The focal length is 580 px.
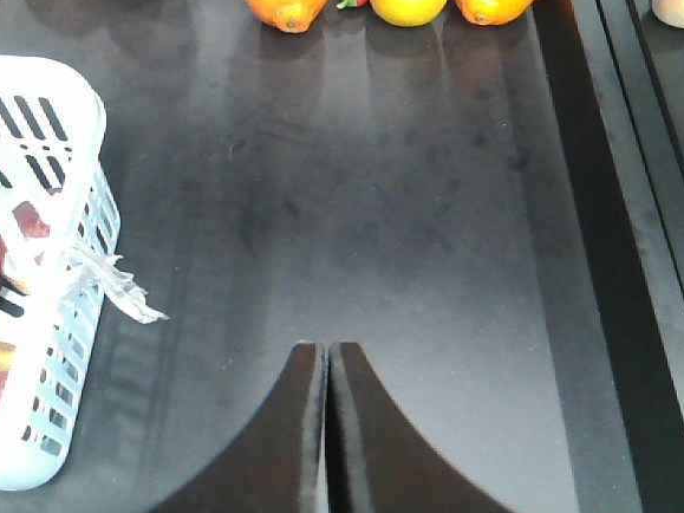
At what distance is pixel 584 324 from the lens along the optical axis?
19.27 inches

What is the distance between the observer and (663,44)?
24.16 inches

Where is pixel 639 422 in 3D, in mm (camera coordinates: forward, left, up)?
(438, -215, -120)

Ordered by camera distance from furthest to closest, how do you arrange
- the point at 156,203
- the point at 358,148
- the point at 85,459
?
1. the point at 358,148
2. the point at 156,203
3. the point at 85,459

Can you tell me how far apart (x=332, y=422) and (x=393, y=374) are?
37.1 centimetres

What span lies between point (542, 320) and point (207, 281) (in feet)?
0.91

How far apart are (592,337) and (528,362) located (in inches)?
2.31

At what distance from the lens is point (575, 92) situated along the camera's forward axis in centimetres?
55.6

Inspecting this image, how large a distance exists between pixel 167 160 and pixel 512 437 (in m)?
0.37

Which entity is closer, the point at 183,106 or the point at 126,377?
the point at 126,377

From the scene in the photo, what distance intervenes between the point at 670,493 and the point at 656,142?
275 mm

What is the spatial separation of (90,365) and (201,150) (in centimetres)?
21.4

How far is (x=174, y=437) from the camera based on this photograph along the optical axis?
16.85 inches

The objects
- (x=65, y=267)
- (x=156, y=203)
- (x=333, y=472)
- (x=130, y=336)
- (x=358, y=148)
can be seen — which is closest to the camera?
(x=333, y=472)

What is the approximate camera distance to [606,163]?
499 millimetres

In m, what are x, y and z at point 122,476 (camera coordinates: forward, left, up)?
(0.414, 0.153, -0.154)

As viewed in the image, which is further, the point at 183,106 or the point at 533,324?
the point at 183,106

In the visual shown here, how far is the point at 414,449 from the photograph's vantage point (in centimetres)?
8.0

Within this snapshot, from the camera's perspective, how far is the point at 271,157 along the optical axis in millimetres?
544

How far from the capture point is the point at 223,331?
46.6cm

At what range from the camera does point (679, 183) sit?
18.91 inches

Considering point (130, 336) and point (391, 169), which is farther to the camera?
point (391, 169)

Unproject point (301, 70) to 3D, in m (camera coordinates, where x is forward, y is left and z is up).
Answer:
(0.594, 0.041, 0.191)
